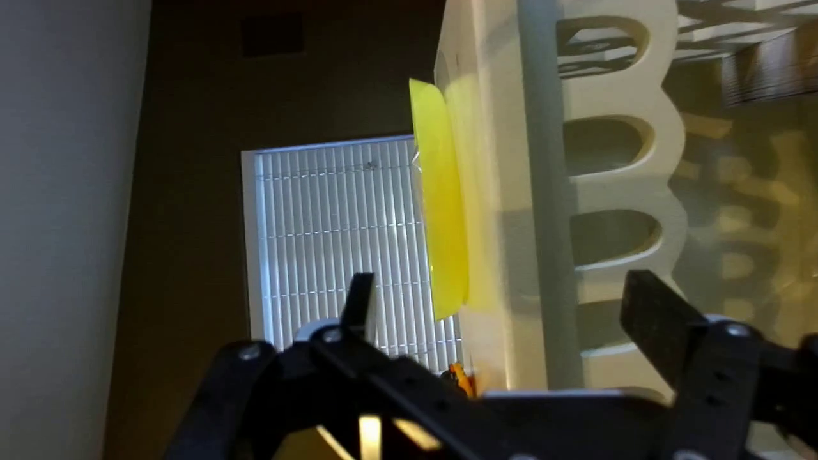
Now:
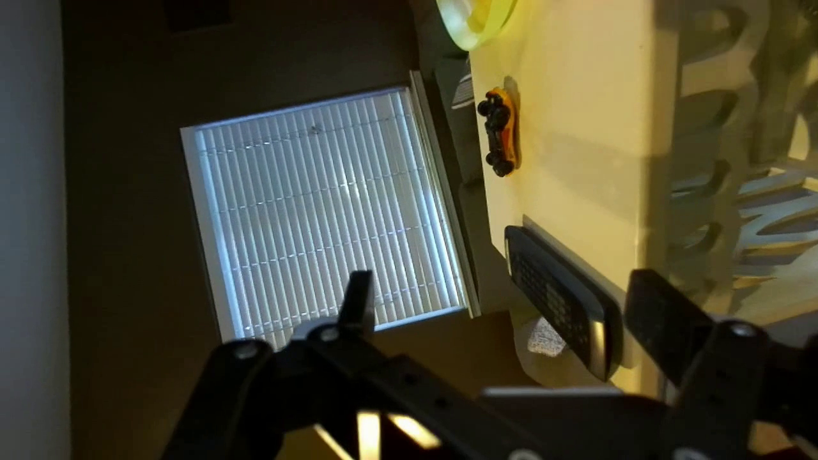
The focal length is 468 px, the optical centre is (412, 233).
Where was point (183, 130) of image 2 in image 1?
[243, 153]
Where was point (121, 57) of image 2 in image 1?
[197, 76]
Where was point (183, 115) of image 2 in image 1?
[247, 138]
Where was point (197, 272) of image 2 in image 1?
[238, 295]
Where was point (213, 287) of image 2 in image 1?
[251, 312]
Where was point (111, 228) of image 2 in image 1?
[166, 241]
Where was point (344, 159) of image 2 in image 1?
[396, 198]
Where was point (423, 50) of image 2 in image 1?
hidden
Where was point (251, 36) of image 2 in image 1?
[321, 64]
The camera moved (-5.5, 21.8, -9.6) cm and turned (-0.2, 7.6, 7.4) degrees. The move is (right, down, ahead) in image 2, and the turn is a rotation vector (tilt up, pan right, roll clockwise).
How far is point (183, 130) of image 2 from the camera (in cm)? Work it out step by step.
In image 1: (243, 153)
Lens distortion: small
With the camera's turn undone = (243, 153) rotated by (0.2, -7.6, -7.4) degrees = (159, 174)
Disparity in y = 174 - 130 = 44 px
Pixels from centre = 174 - 233 = -59 px
Depth = (focal length * move down - pixels from centre * move ahead) / disparity = (468 * 21.8 - (-59) * (-9.6)) / 44 = (10202.4 - 566.4) / 44 = 9636 / 44 = 219.0 cm
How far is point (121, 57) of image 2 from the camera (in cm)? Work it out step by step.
In image 1: (197, 76)
Lens distortion: small
With the camera's turn undone = (197, 76) rotated by (0.2, -7.6, -7.4) degrees = (96, 97)
Disparity in y = 97 - 57 = 40 px
Pixels from centre = 97 - 233 = -136 px
Depth = (focal length * move down - pixels from centre * move ahead) / disparity = (468 * 21.8 - (-136) * (-9.6)) / 40 = (10202.4 - 1305.6) / 40 = 8896.8 / 40 = 222.4 cm
